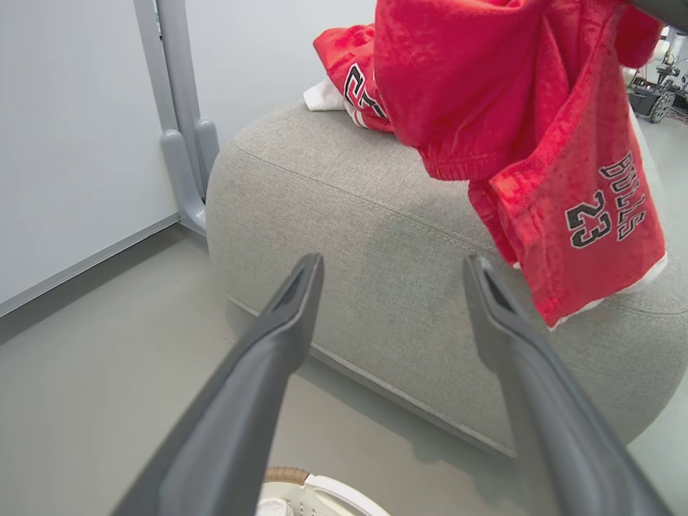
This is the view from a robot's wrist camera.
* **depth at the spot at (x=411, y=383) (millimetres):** 404
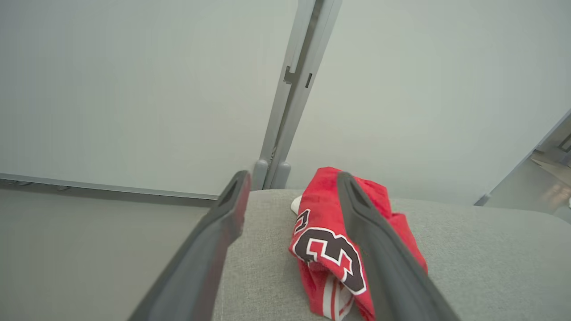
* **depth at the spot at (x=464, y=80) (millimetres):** 576
